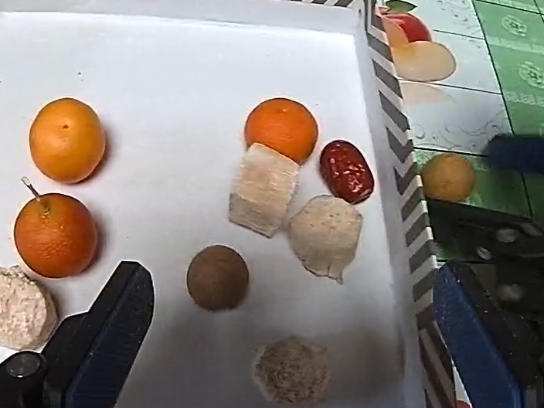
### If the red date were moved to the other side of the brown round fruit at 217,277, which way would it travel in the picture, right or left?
left

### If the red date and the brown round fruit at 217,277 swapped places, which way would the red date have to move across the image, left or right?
left

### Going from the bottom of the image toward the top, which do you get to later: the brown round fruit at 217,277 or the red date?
the red date

